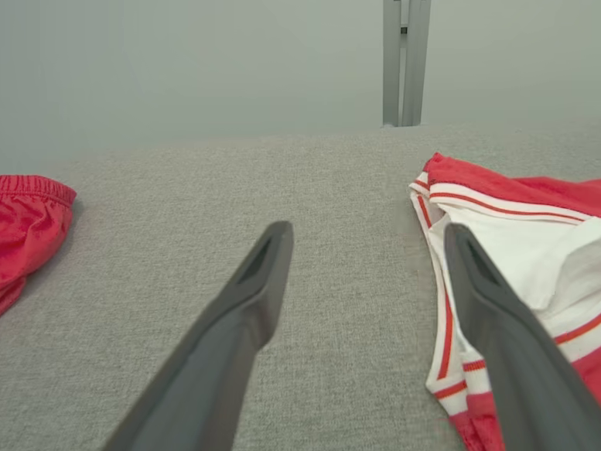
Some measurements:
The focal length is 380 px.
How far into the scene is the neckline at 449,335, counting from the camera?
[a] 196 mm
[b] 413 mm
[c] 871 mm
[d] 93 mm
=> a
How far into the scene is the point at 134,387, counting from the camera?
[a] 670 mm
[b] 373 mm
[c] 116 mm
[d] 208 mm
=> d
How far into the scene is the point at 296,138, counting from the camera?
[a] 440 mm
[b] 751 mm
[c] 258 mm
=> a
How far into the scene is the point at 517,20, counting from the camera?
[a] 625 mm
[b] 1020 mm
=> a
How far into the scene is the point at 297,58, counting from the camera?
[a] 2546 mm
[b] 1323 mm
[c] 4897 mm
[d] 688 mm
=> d
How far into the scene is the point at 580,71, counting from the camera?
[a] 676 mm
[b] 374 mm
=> a
